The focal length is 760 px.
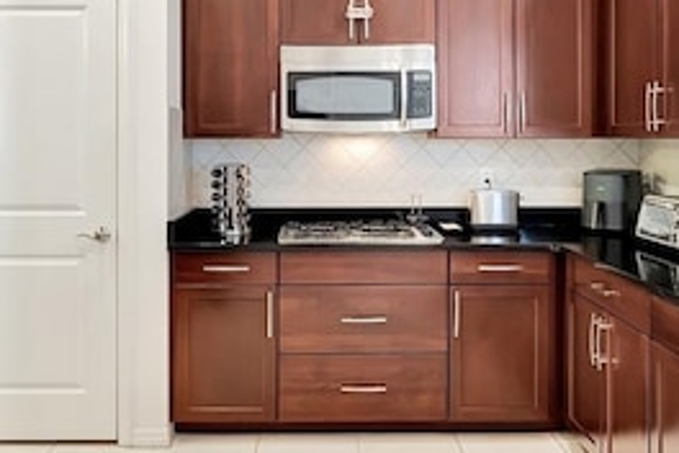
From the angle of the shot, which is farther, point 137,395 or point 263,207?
point 263,207

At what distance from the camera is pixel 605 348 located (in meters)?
3.03

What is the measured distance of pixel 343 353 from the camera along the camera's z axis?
3.52m

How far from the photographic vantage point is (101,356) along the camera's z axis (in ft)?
11.3

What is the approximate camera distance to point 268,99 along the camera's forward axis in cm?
365

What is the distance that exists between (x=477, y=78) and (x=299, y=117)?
0.91 m

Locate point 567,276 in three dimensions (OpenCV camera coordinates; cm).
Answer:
(102, 21, 349)

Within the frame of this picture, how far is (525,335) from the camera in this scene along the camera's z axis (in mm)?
3535

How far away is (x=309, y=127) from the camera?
3.61 meters

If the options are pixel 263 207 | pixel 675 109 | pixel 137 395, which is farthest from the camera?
pixel 263 207

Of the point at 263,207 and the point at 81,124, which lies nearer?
the point at 81,124

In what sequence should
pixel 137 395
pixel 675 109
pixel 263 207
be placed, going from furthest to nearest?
pixel 263 207 > pixel 137 395 > pixel 675 109

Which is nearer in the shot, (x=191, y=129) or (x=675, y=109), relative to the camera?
(x=675, y=109)

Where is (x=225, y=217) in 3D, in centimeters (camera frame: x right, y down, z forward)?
(-55, -5, 359)

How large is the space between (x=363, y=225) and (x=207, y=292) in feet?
3.12

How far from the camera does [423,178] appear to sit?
4084mm

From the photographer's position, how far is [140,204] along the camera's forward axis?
11.0 ft

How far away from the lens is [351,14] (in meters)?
3.58

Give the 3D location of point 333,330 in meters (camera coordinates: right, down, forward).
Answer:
(-0.03, 0.46, 3.50)

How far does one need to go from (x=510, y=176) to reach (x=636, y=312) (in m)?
1.52

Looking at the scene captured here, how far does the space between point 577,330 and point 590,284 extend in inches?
11.2

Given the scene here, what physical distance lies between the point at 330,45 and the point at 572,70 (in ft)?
4.01

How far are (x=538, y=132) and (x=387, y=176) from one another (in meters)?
0.82
